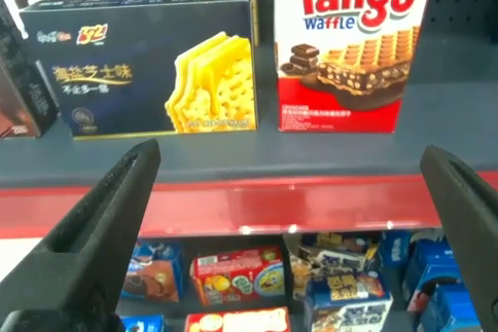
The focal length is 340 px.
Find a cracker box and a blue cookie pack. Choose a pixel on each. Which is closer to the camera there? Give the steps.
Cracker box: pixel (347, 25), depth ~ 23.4 cm
Blue cookie pack: pixel (349, 299), depth ~ 45.0 cm
Depths: 23.4 < 45.0
Closer to the camera: cracker box
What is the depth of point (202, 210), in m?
0.256
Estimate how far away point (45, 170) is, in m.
0.262
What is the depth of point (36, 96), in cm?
29.7
